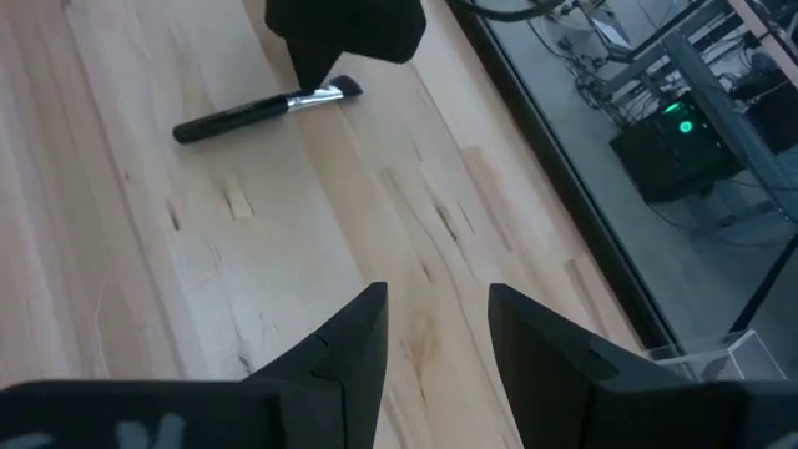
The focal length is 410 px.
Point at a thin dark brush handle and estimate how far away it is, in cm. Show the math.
Location: (269, 107)
Edges: (175, 137), (287, 102)
Size in the image = sqrt((287 - 175)^2 + (137 - 102)^2) = 117 px
Actual size ≈ 6.8 cm
Distance = focal length * actual size / size in the image = 410 * 6.8 / 117 = 23.8 cm
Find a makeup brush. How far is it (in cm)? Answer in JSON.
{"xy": [342, 87], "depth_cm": 28.3}
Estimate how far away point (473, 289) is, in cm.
26.8
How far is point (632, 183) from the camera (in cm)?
239.9
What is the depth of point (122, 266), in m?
0.17
